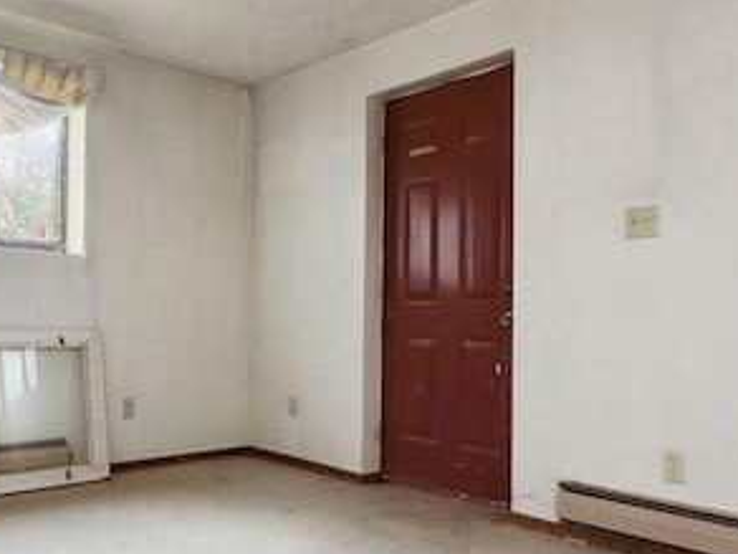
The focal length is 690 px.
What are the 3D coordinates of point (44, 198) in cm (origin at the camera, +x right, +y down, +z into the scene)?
(-180, -43, 355)

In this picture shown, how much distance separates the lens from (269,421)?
428 centimetres

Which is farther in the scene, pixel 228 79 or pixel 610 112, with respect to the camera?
pixel 228 79

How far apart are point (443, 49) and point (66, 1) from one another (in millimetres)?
1842

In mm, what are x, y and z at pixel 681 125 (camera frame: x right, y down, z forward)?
(1122, -561, 2830)

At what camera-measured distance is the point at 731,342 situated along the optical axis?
8.78ft

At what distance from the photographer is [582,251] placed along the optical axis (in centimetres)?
306

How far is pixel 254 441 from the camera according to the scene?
4.38m

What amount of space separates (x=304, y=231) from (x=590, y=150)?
1.70 meters

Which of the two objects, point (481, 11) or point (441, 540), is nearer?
point (441, 540)

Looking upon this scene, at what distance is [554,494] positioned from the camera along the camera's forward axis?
10.0 feet

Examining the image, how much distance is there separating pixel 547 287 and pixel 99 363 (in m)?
2.30

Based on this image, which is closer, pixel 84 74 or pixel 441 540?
pixel 441 540

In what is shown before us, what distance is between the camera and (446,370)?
3.60 metres

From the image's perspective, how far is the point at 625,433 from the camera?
2896 mm

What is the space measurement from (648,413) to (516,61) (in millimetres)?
1599

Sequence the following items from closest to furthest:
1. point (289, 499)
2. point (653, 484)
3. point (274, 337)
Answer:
point (653, 484), point (289, 499), point (274, 337)

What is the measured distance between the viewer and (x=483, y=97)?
3505 millimetres

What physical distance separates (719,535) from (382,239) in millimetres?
2038

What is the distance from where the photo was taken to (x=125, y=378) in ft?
12.3

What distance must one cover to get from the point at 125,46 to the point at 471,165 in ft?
6.56

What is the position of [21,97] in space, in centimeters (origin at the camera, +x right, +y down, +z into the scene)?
(-175, -90, 322)

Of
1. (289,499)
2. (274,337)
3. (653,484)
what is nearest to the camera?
(653,484)
